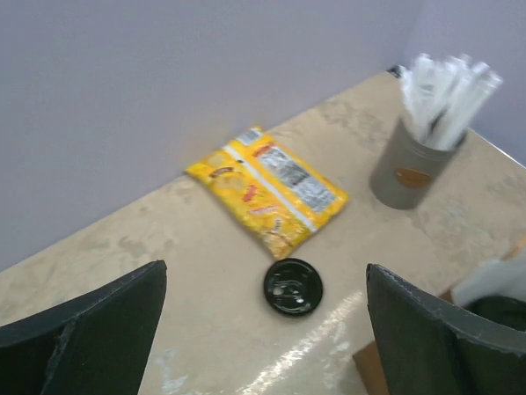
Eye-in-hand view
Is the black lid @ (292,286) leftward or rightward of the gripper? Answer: For the black lid @ (292,286), it's right.
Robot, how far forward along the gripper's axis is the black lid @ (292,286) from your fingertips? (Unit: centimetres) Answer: 17.9 cm in the pointing direction.
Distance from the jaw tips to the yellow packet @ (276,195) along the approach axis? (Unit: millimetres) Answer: About 325 mm along the axis.
